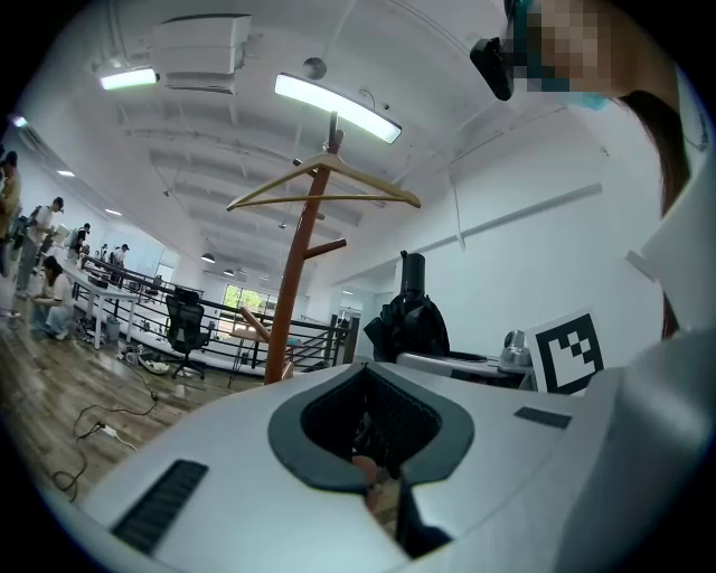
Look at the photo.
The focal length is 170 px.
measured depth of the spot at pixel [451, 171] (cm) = 168.3
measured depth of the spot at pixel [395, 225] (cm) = 251.5
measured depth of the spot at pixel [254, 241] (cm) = 446.2
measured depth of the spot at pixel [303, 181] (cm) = 276.9
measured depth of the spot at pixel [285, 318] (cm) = 28.9
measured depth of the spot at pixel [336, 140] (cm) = 37.5
